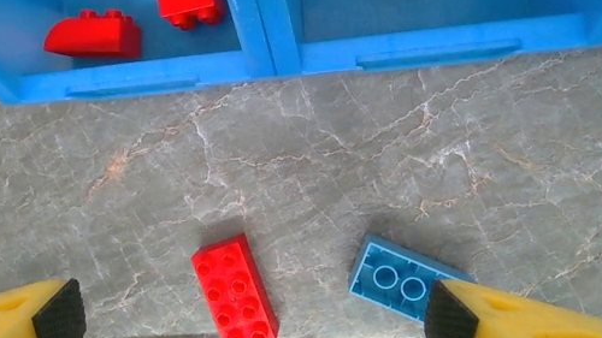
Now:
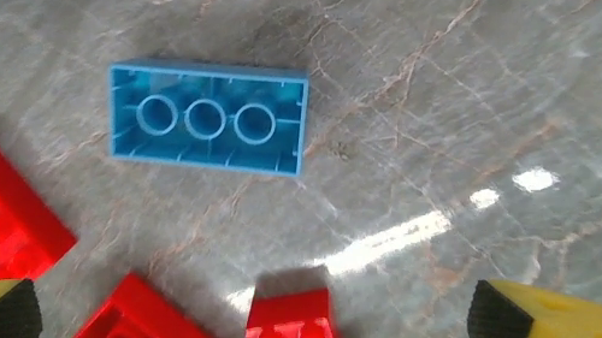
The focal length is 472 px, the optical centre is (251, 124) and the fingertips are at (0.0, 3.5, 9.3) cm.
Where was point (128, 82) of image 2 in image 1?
[376, 254]
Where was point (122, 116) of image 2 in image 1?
[363, 270]
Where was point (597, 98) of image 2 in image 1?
out of view
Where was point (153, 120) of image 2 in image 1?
[381, 279]
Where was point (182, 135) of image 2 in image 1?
[396, 293]
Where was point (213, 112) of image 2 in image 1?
[418, 286]
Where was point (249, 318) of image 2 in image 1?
out of view
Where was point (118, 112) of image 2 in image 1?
[363, 268]
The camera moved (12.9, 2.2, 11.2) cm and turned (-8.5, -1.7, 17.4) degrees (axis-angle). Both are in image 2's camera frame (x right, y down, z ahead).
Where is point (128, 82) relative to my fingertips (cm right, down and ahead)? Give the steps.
Match in image 1: (376, 254)
Lens distortion: small
Corrected for the turn = (376, 254) rotated by (8.5, 1.7, -17.4) degrees = (410, 139)
Parallax in x = 410 - 128 = 282 px
Pixels from centre = 410 - 251 = 159 px
Depth = (focal length * move right - pixels from centre * move ahead) / parallax = (472 * 12.9 - 159 * 11.2) / 282 = (6088.8 - 1780.8) / 282 = 4308 / 282 = 15.3 cm
Right of the camera = (x - centre x) * depth / focal length = (128 - 251) * 15.3 / 472 = -4.0 cm
Down from the camera = (y - centre y) * depth / focal length = (82 - 124) * 15.3 / 472 = -1.4 cm
From the fingertips = (right, down, depth) - fingertips = (-4.0, -1.4, 15.3) - (0.0, 3.5, 9.3) = (-4.0, -4.9, 6.0) cm
Between the fingers? no
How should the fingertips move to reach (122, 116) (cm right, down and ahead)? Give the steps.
Match in image 1: (363, 270)
Lens distortion: small
Corrected for the turn = (363, 270) rotated by (8.5, 1.7, -17.4) degrees = (402, 157)
Parallax in x = 402 - 122 = 280 px
Pixels from centre = 402 - 251 = 151 px
Depth = (focal length * move right - pixels from centre * move ahead) / parallax = (472 * 12.9 - 151 * 11.2) / 280 = (6088.8 - 1691.2) / 280 = 4397.6 / 280 = 15.7 cm
Right of the camera = (x - centre x) * depth / focal length = (122 - 251) * 15.7 / 472 = -4.3 cm
Down from the camera = (y - centre y) * depth / focal length = (116 - 124) * 15.7 / 472 = -0.3 cm
From the fingertips = (right, down, depth) - fingertips = (-4.3, -0.3, 15.7) - (0.0, 3.5, 9.3) = (-4.3, -3.8, 6.4) cm
Between the fingers? no
